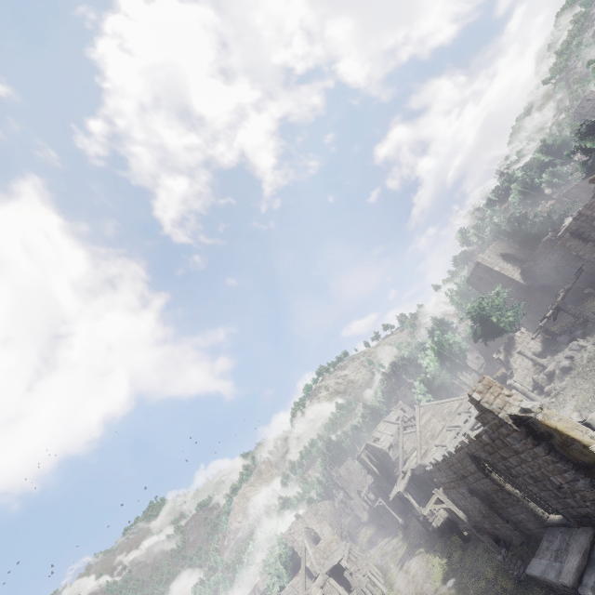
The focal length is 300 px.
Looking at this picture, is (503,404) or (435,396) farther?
(435,396)

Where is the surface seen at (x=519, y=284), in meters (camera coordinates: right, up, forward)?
(25.85, 1.57, 34.69)

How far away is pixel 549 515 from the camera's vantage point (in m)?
14.0

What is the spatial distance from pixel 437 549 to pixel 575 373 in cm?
1865

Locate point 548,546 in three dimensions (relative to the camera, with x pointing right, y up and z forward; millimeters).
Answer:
(11121, -10998, 13156)

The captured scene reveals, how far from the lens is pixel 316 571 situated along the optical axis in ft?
98.3

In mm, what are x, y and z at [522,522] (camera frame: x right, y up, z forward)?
(11633, -11633, 15414)

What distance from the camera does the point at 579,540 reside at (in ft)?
38.4

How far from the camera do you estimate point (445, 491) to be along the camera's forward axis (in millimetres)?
20547

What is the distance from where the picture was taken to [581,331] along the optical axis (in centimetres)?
2352

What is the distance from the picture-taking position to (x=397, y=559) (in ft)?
116

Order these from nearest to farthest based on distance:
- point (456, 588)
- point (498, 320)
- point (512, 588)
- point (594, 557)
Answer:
point (594, 557), point (512, 588), point (456, 588), point (498, 320)

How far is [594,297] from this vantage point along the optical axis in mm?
28016

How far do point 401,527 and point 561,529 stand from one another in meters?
39.7

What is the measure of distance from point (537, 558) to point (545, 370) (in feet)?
49.8

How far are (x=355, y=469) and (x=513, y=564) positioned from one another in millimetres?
66445

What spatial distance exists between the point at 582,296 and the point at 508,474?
2779cm

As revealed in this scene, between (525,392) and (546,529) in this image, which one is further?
(525,392)

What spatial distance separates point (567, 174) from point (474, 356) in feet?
184

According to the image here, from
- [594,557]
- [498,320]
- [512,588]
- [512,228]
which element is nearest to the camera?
[594,557]

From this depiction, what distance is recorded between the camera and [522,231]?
1437 inches

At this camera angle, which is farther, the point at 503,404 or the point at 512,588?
the point at 512,588

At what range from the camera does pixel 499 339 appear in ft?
137
